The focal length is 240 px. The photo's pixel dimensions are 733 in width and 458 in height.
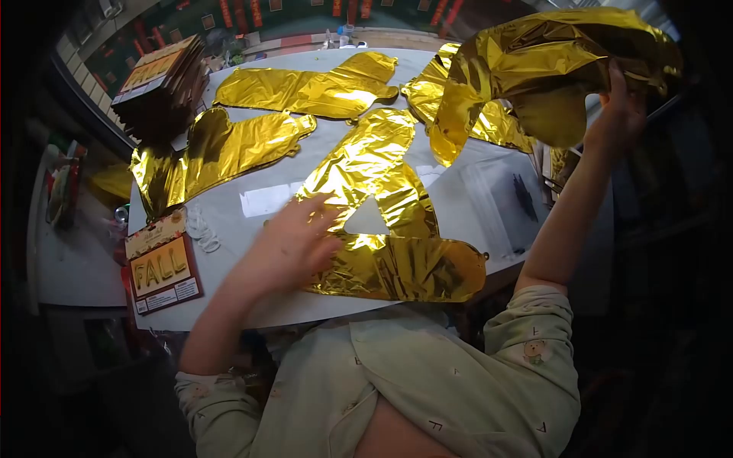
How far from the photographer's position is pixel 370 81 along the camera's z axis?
0.448 m

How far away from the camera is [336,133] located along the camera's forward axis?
416 mm

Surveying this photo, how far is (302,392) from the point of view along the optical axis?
0.222 meters

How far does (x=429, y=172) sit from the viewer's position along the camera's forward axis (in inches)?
16.79

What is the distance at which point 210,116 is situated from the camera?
38.3cm

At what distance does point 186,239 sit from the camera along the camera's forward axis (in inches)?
12.50

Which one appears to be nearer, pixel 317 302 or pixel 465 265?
pixel 317 302

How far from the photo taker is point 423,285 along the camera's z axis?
0.376m

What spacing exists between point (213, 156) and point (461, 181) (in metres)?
0.490

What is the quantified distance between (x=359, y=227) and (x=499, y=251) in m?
0.277

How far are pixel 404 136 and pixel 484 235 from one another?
248 mm

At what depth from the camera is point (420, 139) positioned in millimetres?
440

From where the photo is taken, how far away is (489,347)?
0.305 m

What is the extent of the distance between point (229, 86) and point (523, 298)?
704 millimetres

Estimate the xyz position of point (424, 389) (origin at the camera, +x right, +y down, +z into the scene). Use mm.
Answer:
(57, 178, 197)

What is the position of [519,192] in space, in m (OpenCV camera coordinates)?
(0.341, -0.066, 0.455)

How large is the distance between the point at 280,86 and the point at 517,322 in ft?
2.022

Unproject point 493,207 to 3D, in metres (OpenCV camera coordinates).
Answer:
(0.250, -0.028, 0.430)

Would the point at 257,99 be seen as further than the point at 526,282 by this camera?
Yes

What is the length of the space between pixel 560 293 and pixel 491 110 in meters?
0.454
